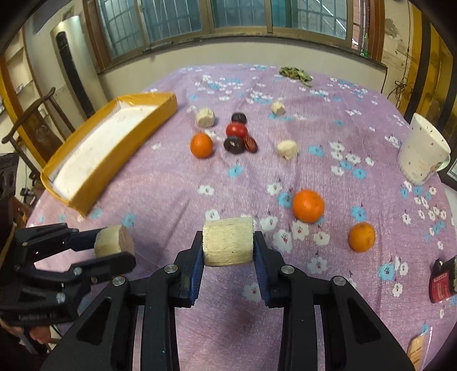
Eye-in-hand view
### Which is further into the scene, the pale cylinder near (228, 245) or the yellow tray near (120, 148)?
yellow tray

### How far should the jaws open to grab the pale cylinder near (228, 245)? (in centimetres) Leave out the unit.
3.1

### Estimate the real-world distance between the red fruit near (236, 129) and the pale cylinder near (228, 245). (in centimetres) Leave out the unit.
18.9

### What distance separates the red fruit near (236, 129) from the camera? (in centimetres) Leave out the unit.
24.5

